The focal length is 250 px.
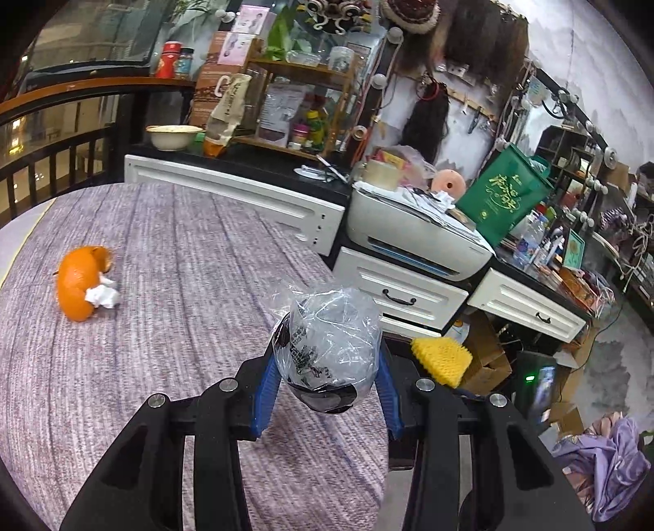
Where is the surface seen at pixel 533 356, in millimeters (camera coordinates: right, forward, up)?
(190, 165, -76)

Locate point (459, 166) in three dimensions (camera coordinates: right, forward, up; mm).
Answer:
(543, 870, 447)

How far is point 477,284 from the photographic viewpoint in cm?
69.5

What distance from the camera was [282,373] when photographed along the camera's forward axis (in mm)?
96

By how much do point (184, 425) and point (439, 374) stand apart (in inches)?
12.58

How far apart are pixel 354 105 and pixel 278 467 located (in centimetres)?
96.4

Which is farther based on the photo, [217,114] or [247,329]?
[217,114]

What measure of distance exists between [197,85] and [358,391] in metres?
1.105

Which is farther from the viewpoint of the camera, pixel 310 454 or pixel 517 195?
pixel 517 195

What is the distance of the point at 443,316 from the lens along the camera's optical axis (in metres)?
0.760

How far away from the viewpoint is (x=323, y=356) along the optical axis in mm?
94

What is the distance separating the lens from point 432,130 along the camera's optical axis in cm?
74.9

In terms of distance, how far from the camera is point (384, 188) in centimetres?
62.3

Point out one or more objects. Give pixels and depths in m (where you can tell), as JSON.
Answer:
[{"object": "white tissue", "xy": [104, 296]}, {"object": "printer", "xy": [413, 233], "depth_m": 0.589}, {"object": "crumpled clear plastic wrapper", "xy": [329, 339]}, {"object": "purple-grey tablecloth", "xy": [176, 286], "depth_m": 0.257}, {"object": "bowl", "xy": [174, 137], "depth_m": 0.558}]

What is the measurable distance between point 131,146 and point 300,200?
665 mm

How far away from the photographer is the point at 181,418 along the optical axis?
6.2 cm

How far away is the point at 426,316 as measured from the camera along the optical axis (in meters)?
0.769

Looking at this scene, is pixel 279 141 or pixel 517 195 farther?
pixel 279 141
